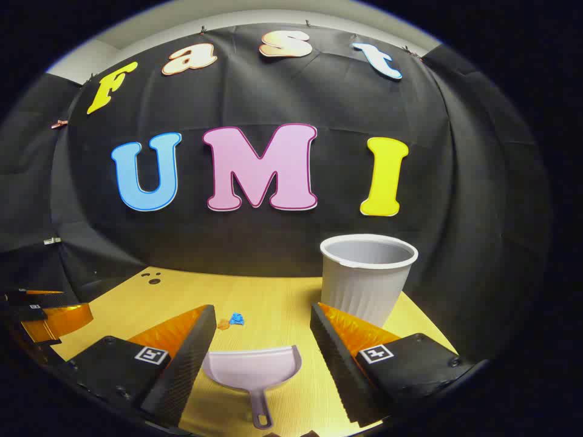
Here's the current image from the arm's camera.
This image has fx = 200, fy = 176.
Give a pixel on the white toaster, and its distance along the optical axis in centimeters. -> I don't see any white toaster in this image.
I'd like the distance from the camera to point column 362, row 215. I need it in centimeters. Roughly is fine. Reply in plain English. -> Roughly 65 centimeters.
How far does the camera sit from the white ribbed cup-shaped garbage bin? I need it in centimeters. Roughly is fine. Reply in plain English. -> It's 32 centimeters away.
